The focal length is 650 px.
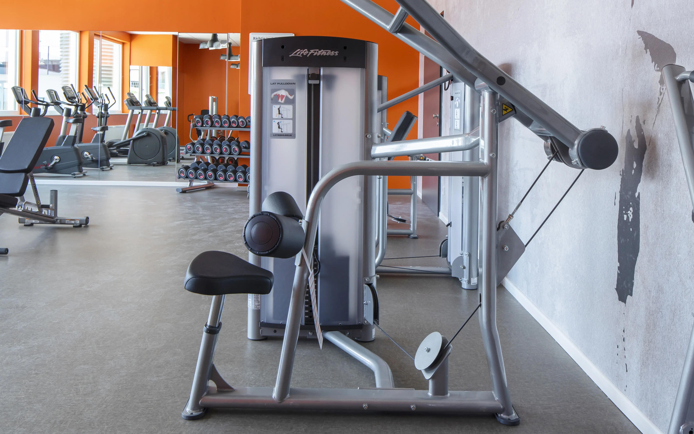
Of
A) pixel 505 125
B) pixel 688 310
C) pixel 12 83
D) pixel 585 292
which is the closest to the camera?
pixel 688 310

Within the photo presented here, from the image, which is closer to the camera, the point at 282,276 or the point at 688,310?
the point at 688,310

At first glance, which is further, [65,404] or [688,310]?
[65,404]

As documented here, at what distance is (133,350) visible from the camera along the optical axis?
103 inches

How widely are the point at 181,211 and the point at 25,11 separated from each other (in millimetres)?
4837

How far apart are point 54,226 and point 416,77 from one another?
17.6ft

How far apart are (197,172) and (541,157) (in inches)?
228

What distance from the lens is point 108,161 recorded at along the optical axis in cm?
968

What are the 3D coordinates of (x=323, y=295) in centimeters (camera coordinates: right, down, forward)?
(-10, 34, 280)

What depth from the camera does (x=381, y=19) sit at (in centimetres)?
195

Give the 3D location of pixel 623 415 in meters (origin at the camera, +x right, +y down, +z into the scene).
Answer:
(0.88, 0.63, 2.07)

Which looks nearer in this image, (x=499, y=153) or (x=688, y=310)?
(x=688, y=310)

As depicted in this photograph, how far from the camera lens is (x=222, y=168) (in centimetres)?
810

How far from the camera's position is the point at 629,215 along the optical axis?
207 centimetres

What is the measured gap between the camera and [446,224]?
6376mm

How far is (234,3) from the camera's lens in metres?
9.32

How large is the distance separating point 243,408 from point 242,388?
109 mm

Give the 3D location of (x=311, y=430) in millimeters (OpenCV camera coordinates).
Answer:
(-106, 645, 1947)

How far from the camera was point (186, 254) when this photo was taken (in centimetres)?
455

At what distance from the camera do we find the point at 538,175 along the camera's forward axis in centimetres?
196

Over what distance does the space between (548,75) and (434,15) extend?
1.50 metres

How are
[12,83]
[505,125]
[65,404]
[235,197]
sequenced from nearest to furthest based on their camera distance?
[65,404], [505,125], [235,197], [12,83]

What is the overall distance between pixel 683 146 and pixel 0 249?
4.28 meters
